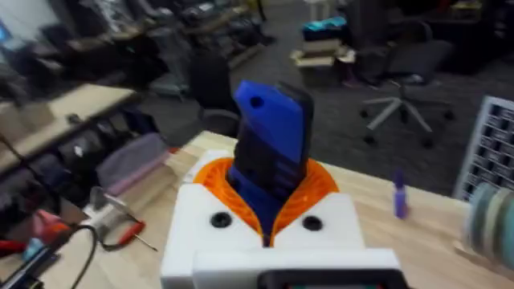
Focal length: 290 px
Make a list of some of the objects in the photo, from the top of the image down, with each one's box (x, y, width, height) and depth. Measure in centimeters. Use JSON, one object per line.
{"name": "black office chair", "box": [345, 0, 109, 147], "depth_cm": 206.3}
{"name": "black office chair", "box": [40, 24, 33, 27], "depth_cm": 437.8}
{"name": "black office chair", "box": [0, 38, 58, 61], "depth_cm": 400.7}
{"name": "cardboard box", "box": [291, 39, 63, 48], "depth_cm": 315.5}
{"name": "black office chair", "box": [189, 51, 51, 86], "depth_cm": 188.4}
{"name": "cardboard box", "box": [0, 102, 55, 42], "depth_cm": 180.1}
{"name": "purple glue bottle", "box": [394, 169, 14, 50], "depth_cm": 58.7}
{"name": "tape roll", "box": [464, 182, 26, 64], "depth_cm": 48.5}
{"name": "tape roll", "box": [470, 184, 26, 70], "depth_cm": 45.9}
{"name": "tape roll", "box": [483, 188, 28, 71], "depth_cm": 44.6}
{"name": "tape roll", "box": [493, 191, 21, 72], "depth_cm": 44.0}
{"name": "red-handled screwdriver", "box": [118, 221, 39, 30], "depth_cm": 77.0}

